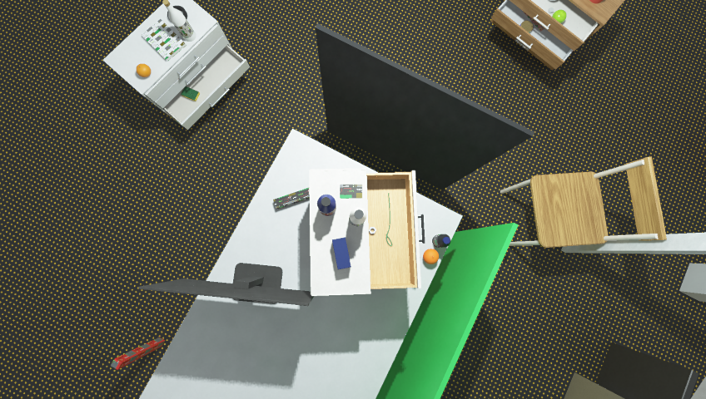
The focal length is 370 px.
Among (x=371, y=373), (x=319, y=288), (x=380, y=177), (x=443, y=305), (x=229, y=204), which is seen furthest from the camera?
(x=229, y=204)

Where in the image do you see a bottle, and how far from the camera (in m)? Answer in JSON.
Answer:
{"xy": [357, 216], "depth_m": 1.171}

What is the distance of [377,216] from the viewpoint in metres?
1.482

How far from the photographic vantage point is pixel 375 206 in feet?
4.878

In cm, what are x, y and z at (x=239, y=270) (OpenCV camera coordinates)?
(-52.2, 32.7, 167.7)

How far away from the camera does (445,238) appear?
159.8cm

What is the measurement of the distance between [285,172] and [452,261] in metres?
1.025

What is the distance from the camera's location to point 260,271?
1.680 metres

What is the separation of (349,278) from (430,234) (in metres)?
0.575

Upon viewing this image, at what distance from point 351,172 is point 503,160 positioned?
68.50 inches

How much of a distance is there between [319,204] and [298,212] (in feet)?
1.723

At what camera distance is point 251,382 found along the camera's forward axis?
5.322ft

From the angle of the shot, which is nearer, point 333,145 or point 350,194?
point 350,194

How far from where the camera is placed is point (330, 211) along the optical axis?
1241 millimetres

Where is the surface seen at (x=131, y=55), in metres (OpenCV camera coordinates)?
(-1.302, -0.851, 2.151)

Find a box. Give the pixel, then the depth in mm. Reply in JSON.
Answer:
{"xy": [291, 198], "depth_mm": 1705}

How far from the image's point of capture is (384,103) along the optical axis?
1782 mm

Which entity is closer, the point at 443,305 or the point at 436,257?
the point at 436,257

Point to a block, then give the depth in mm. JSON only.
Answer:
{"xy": [341, 253], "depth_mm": 1281}

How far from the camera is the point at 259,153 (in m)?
2.653
